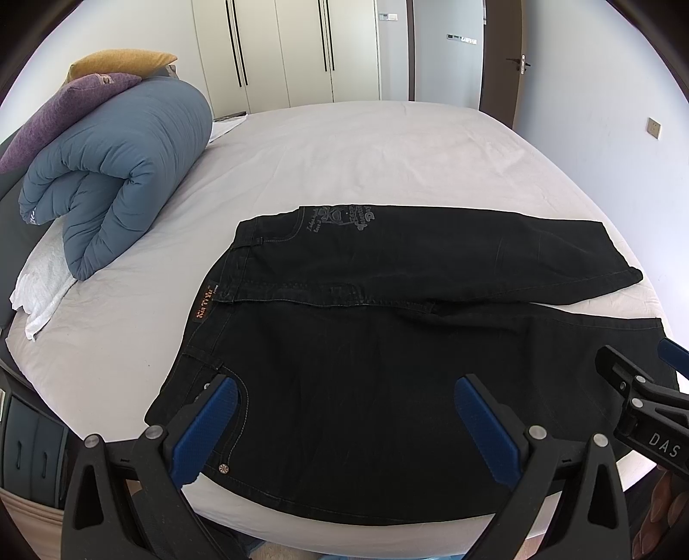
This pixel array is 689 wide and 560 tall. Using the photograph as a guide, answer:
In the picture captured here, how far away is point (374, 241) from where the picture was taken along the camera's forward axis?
0.967 feet

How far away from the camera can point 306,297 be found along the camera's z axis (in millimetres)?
252

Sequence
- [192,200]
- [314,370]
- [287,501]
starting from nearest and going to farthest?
[287,501] → [314,370] → [192,200]

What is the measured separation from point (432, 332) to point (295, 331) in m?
0.120

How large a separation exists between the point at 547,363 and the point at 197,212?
0.592 meters

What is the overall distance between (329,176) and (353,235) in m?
0.240

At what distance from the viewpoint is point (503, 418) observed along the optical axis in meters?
0.072

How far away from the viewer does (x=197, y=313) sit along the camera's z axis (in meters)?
0.247

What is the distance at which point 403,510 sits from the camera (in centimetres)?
12.8

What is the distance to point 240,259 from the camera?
0.955ft

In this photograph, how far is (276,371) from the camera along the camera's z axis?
0.670 ft

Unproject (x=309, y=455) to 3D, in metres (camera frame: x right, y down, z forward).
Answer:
(-0.025, 0.113, 0.160)

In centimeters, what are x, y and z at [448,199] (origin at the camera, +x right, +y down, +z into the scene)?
(17.2, -15.5, 39.8)

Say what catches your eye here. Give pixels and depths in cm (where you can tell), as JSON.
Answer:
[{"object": "mustard yellow pillow", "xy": [121, 65]}, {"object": "white-sheeted bed", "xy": [366, 164], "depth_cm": 50.1}, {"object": "black denim pants", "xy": [388, 345], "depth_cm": 21.6}, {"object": "purple pillow", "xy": [65, 112]}, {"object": "rolled blue quilted duvet", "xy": [116, 172]}]

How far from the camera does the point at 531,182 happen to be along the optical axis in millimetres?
441

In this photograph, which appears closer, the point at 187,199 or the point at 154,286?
the point at 154,286

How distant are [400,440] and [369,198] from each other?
36.1 centimetres

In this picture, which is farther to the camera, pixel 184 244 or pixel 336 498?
pixel 184 244
